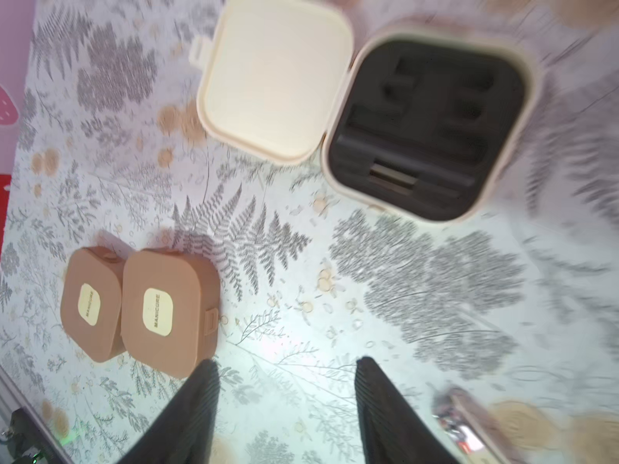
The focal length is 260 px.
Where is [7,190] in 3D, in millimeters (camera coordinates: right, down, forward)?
(-541, -70, 413)

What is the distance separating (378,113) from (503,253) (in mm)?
117

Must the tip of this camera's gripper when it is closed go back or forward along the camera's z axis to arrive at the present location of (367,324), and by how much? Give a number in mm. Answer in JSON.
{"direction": "forward", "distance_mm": 109}

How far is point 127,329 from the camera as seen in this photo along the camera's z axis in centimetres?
25.9

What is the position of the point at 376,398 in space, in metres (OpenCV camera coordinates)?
(0.019, 0.045, 0.079)

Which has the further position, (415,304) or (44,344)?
(44,344)

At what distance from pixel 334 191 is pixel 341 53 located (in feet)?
0.30

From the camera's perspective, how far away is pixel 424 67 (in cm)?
17.8

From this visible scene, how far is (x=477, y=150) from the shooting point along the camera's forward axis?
0.17 meters

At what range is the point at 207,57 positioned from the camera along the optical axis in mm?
219

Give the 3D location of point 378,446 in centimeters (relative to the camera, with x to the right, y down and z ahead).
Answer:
(2.0, 5.9, 8.0)

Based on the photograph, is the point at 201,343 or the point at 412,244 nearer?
the point at 412,244

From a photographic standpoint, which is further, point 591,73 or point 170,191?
point 170,191

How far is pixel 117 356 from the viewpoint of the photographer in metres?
0.31

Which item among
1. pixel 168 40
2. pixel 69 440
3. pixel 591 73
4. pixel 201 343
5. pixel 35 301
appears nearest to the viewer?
pixel 591 73

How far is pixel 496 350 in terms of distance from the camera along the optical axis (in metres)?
0.18

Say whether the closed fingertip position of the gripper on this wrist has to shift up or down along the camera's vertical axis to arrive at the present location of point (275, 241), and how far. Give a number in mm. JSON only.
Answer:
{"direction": "up", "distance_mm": 42}

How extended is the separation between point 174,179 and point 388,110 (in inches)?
8.59

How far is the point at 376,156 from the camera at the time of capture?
183 millimetres

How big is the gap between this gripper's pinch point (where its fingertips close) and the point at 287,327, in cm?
13.5

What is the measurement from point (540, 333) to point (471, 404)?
60 millimetres

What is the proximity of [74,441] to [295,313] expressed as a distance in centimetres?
40.0

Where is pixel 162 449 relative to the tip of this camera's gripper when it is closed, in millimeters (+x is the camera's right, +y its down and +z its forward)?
(-25, -3, -39)

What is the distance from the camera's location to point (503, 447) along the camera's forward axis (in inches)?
7.04

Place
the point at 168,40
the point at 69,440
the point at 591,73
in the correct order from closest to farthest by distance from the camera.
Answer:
the point at 591,73 → the point at 168,40 → the point at 69,440

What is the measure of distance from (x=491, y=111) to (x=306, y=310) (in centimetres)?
17.9

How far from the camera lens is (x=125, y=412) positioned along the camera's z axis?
303 millimetres
